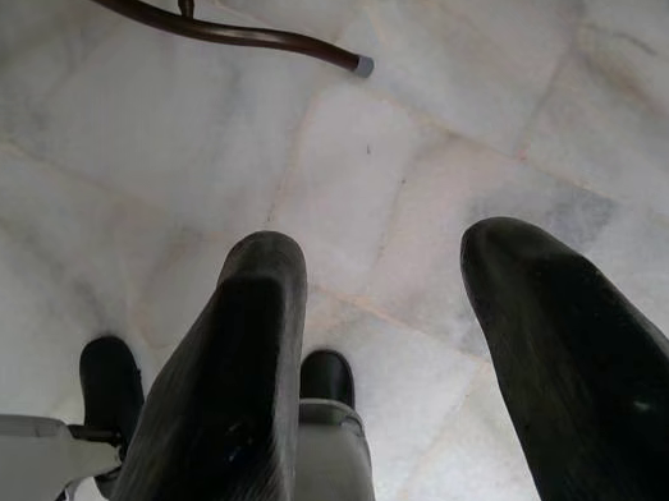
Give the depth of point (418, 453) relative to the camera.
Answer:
roughly 0.644 m
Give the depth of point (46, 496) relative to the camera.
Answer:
roughly 0.408 m
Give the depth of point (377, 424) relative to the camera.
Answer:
roughly 0.647 m
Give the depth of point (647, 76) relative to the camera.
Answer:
roughly 0.657 m
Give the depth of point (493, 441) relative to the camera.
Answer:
roughly 0.641 m
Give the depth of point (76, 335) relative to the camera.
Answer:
roughly 0.668 m
